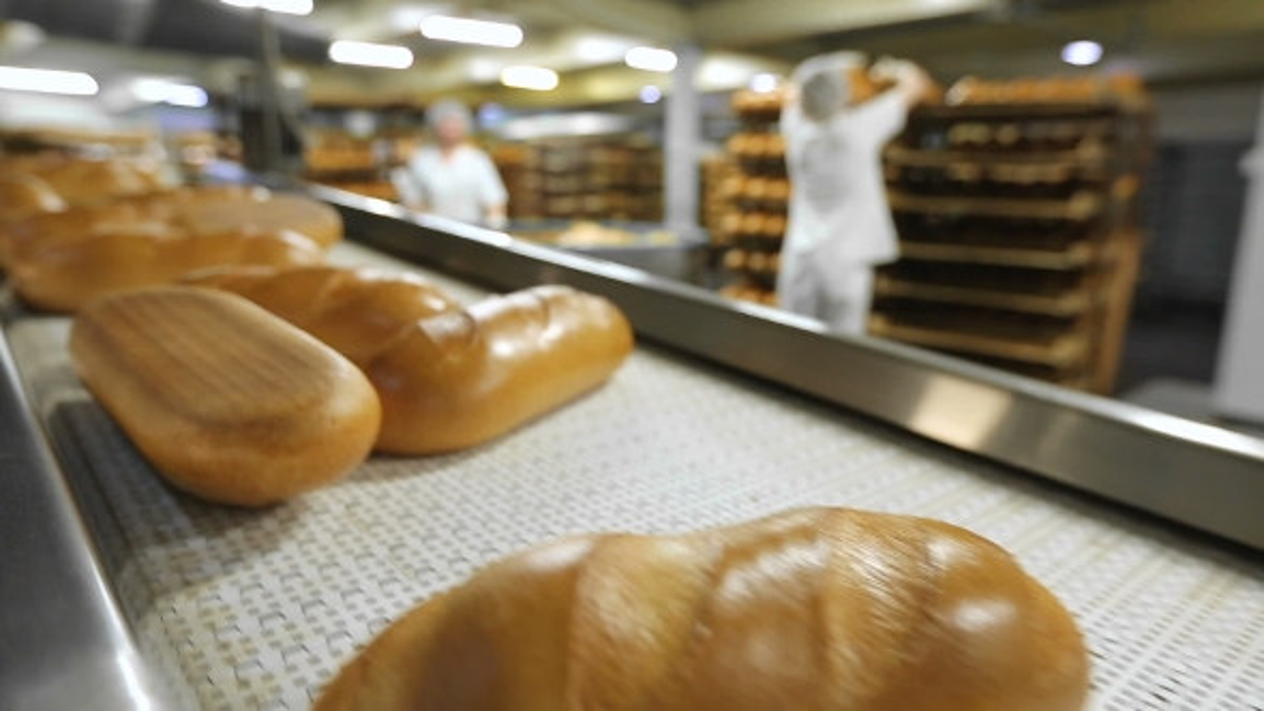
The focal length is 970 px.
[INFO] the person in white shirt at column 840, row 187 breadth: 0.4 meters
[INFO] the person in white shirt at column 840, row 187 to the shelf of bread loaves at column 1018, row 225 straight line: 1.3 meters
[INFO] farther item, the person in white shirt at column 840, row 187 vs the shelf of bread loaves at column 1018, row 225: The shelf of bread loaves
